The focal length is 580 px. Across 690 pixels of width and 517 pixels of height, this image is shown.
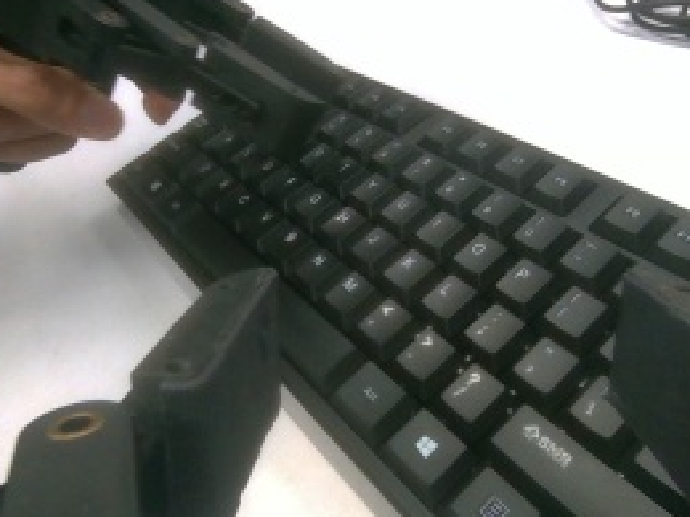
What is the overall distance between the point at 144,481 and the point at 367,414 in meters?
0.100

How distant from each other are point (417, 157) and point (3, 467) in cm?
19.1

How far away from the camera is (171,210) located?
0.262 m

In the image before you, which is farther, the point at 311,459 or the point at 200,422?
the point at 311,459

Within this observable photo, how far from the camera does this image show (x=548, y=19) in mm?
316

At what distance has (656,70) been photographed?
259mm

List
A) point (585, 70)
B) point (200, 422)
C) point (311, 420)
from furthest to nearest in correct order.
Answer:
point (585, 70) → point (311, 420) → point (200, 422)

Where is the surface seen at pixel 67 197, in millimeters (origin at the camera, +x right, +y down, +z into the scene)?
(-151, -33, 330)

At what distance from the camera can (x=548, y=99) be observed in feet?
0.877

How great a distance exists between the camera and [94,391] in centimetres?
22.8

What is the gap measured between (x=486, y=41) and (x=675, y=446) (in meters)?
0.284

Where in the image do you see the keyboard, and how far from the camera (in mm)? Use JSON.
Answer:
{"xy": [468, 269], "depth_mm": 184}

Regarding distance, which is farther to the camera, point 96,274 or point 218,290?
point 96,274

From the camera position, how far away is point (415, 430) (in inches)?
6.06

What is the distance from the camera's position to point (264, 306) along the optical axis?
91 mm

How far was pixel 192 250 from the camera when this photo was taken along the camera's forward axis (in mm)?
242

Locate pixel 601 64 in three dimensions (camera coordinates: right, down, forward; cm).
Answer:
(12.5, -9.5, 27.3)
